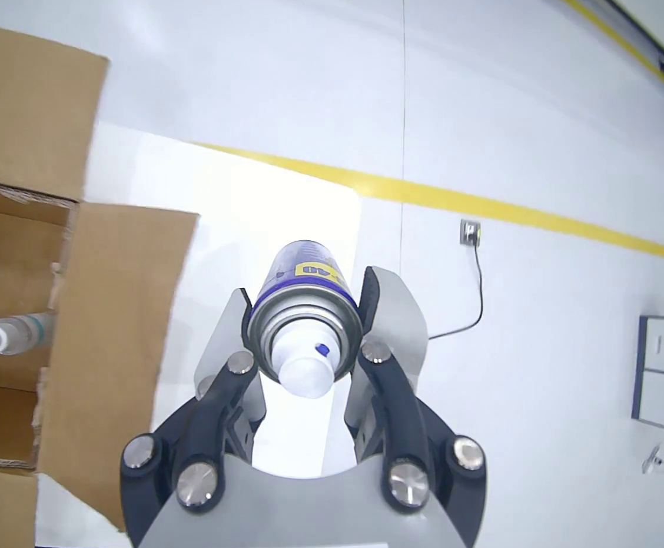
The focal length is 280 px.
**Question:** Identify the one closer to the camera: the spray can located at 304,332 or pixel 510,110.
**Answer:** the spray can located at 304,332

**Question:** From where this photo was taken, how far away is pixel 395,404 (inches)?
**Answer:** 3.1 inches

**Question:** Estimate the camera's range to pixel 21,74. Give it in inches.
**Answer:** 7.4 inches

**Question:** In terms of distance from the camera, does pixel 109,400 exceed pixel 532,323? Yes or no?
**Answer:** no

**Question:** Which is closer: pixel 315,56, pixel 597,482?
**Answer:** pixel 315,56

